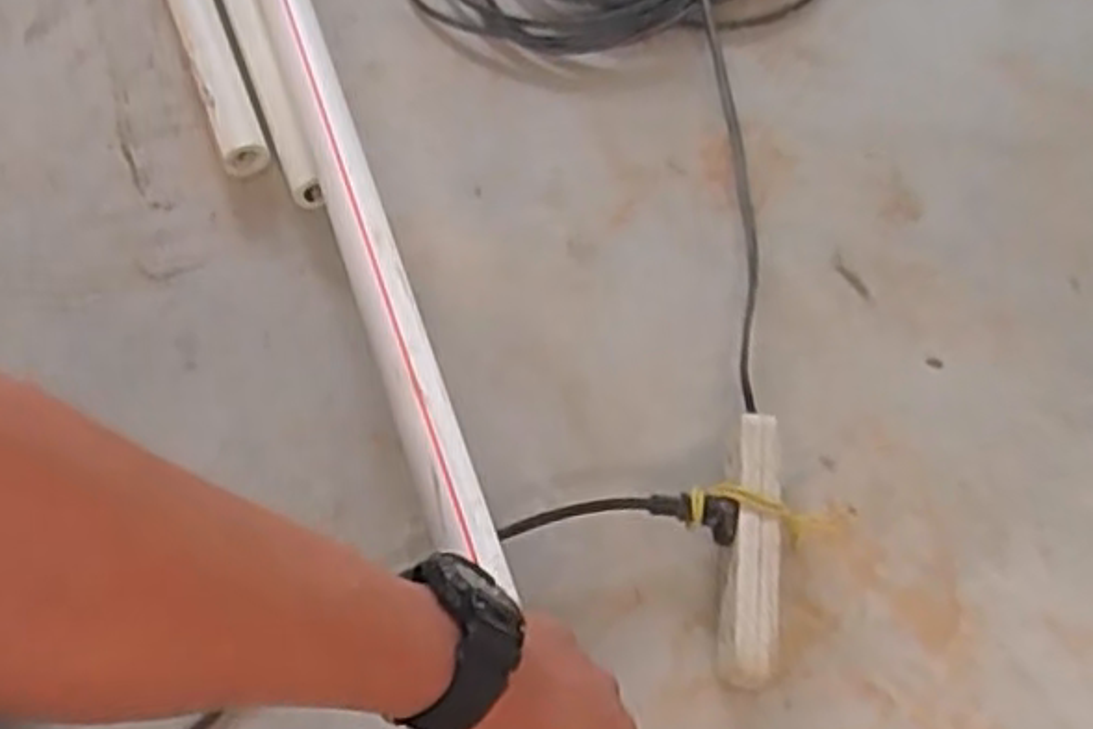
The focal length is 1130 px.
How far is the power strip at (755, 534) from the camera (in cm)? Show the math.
Opposite edges: (762, 414), (744, 687)
Physical size ≈ 15.0 cm
Size in pixels = √((762 − 744)² + (687 − 414)²) = 274 px
Distance = focal length × physical size ÷ size in pixels = 1130 × 15.0 ÷ 274 = 61.9 cm
